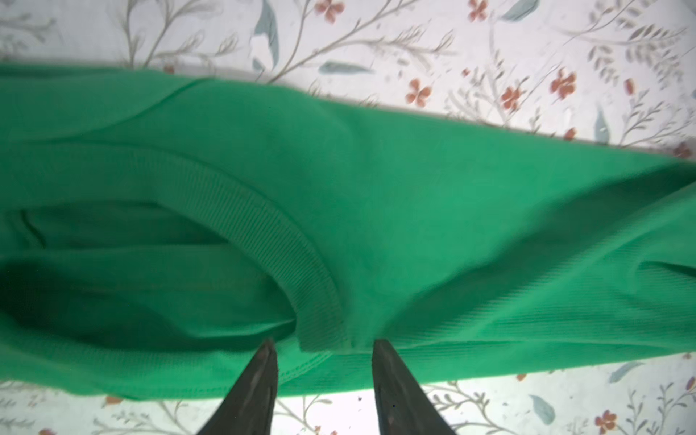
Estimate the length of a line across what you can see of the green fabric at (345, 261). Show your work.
Actual size ~ 14.4 cm
Endpoints: (340, 389), (352, 106)
Size in the image = sqrt((352 - 340)**2 + (389 - 106)**2) = 283 px
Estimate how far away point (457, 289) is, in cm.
13.2
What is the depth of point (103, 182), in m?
0.103
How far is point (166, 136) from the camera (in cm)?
10.5
